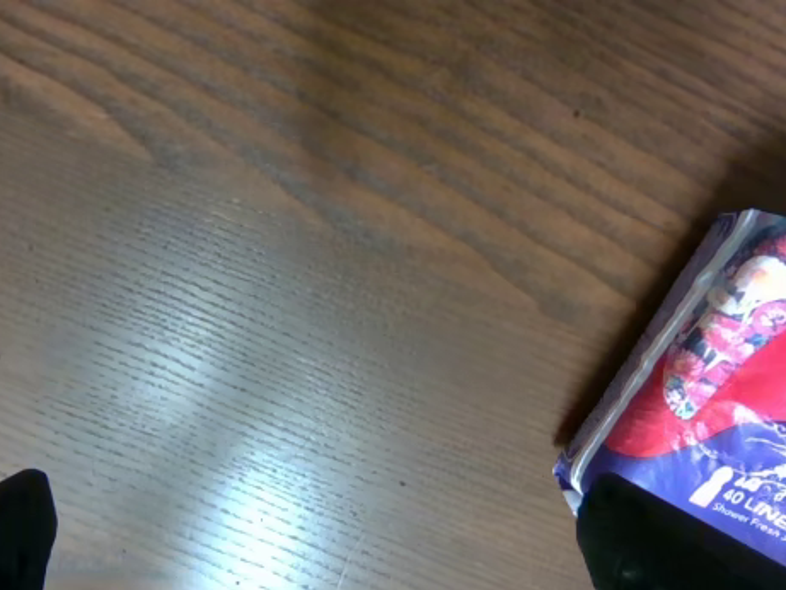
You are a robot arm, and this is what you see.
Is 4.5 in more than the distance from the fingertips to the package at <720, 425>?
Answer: No
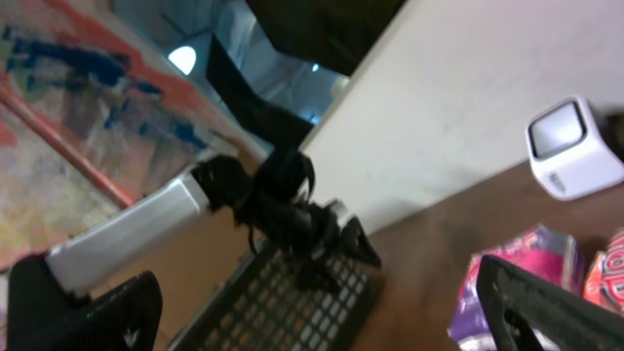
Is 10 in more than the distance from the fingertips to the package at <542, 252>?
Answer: No
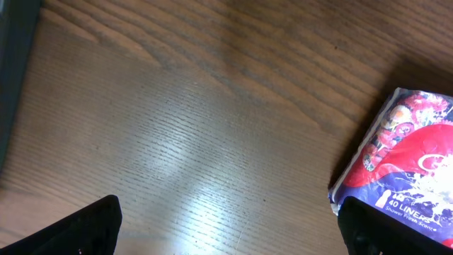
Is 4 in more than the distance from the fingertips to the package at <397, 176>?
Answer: No
